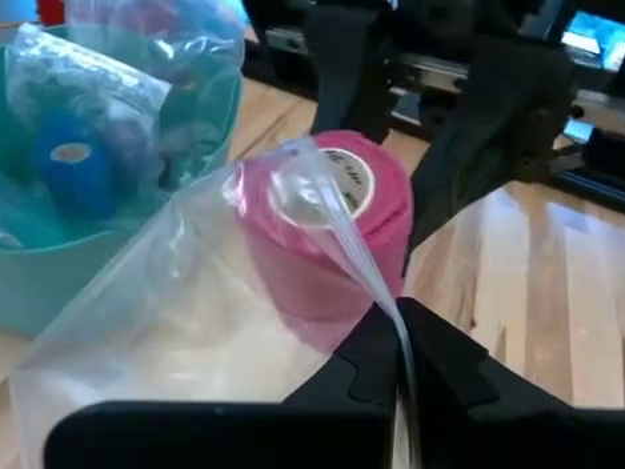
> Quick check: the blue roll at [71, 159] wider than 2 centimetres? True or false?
True
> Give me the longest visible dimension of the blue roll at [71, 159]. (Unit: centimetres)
Roughly 9.5 centimetres
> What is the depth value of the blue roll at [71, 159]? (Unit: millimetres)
Roughly 355 millimetres
